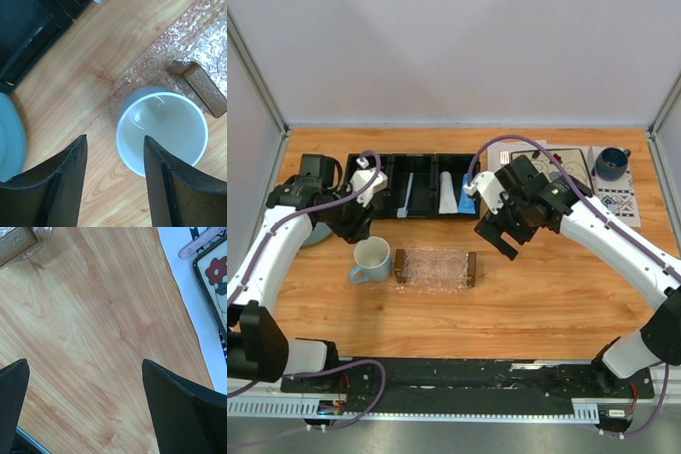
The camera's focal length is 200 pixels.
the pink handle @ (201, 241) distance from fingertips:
247 millimeters
